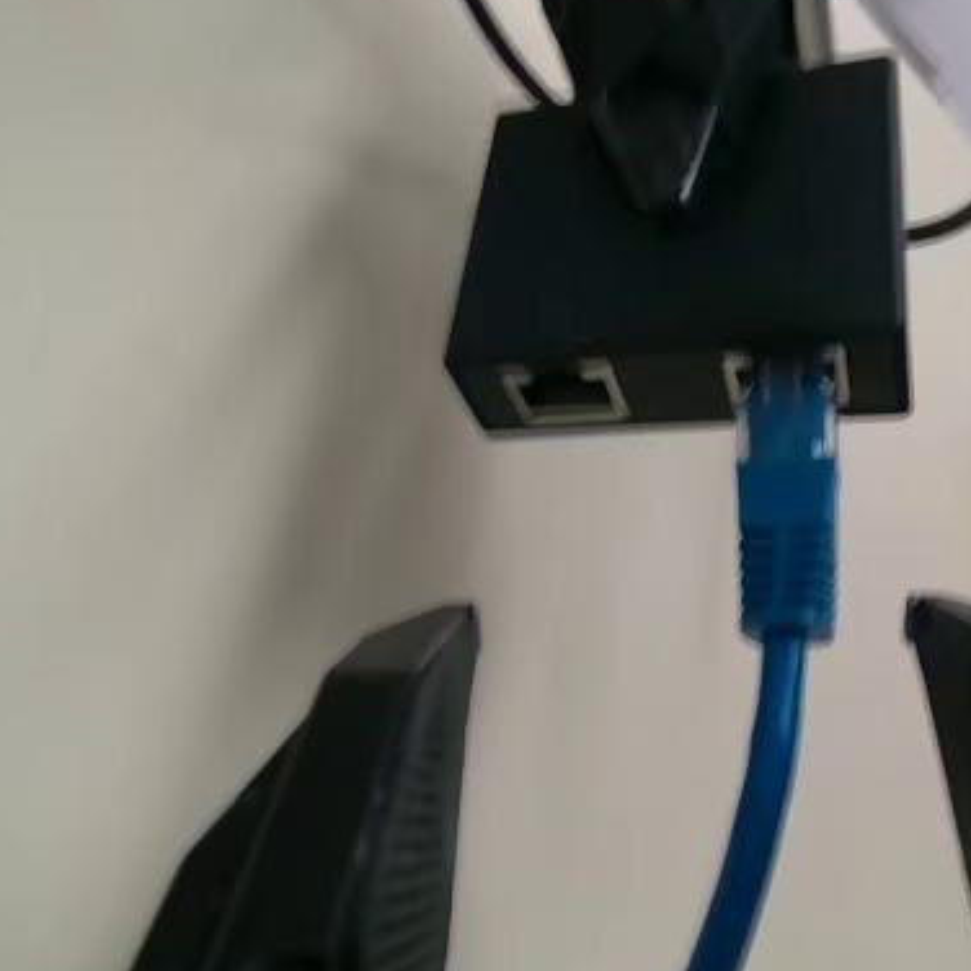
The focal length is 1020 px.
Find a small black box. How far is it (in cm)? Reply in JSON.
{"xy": [603, 313], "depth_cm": 13.6}
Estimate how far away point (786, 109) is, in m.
0.144
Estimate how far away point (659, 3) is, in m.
0.136
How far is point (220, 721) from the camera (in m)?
0.185
